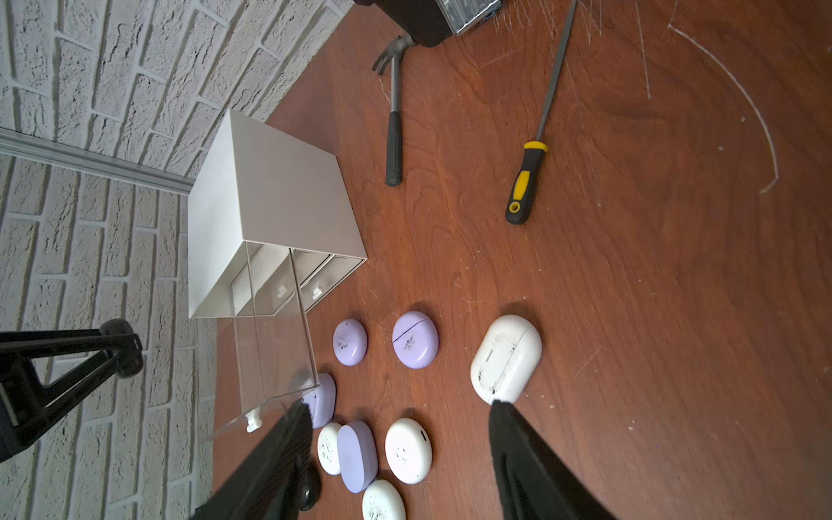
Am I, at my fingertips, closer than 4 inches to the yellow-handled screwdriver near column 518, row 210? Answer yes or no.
No
